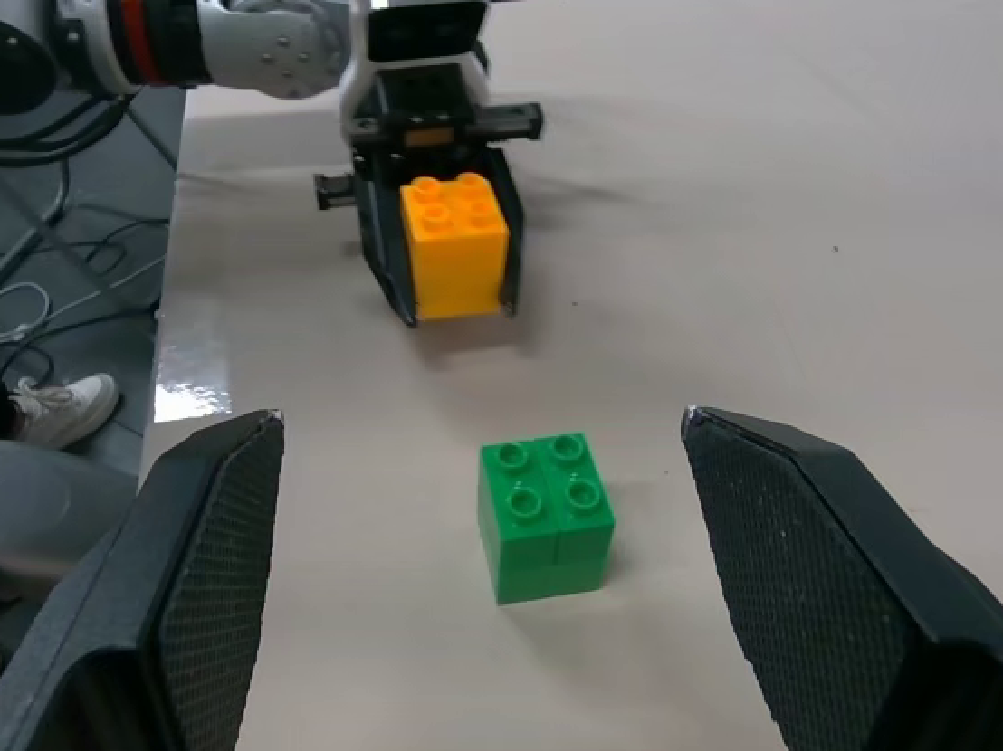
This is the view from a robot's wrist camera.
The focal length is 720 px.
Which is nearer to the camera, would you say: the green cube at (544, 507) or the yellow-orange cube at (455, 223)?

Measured from the camera, the closer of the green cube at (544, 507) and the yellow-orange cube at (455, 223) is the green cube.

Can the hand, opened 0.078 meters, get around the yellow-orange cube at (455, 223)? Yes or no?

yes

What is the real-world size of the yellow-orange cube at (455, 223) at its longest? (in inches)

Taking its longest dimension, the yellow-orange cube at (455, 223) measures about 1.9 inches.

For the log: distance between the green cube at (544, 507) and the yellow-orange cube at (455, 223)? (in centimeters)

The distance of the green cube at (544, 507) from the yellow-orange cube at (455, 223) is about 10.6 centimeters.

